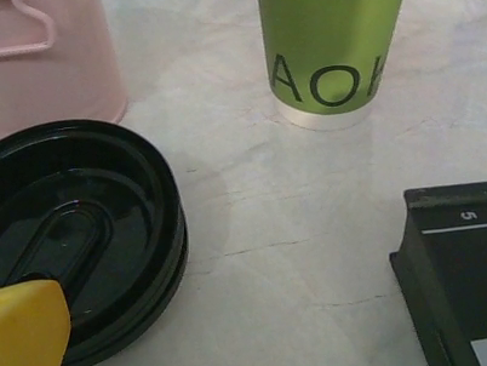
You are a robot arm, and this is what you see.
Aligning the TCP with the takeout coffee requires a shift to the right.
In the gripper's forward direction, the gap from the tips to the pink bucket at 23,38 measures 13.9 cm.
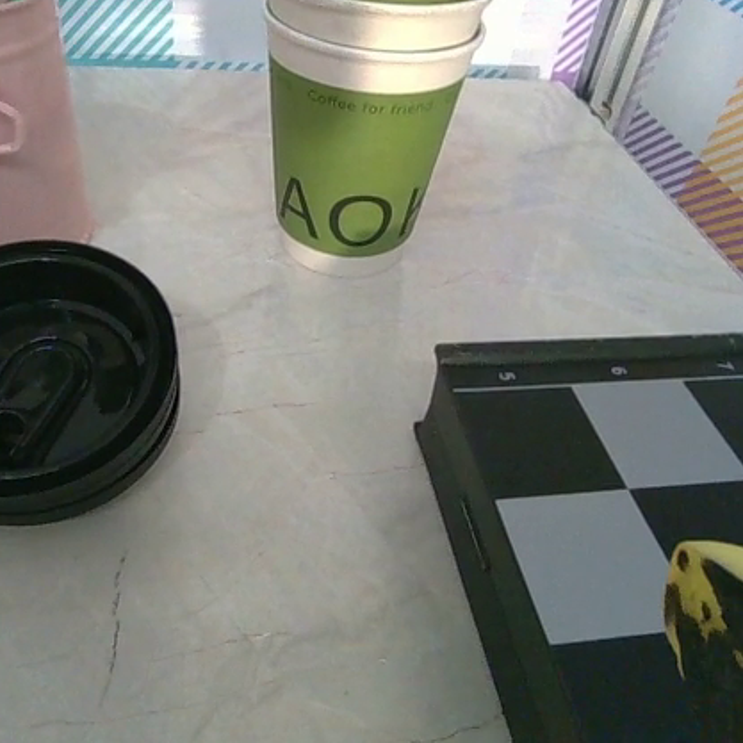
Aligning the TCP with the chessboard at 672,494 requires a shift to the right.
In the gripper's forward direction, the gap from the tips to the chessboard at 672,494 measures 8.7 cm.
